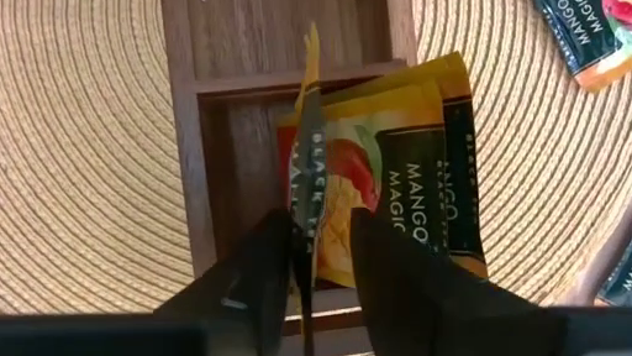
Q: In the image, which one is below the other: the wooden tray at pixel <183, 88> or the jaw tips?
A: the jaw tips
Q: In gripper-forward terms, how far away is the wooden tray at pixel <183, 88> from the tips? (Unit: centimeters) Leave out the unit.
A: 3.1
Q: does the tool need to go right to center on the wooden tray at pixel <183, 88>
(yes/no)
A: no
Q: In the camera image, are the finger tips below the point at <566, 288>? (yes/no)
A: no
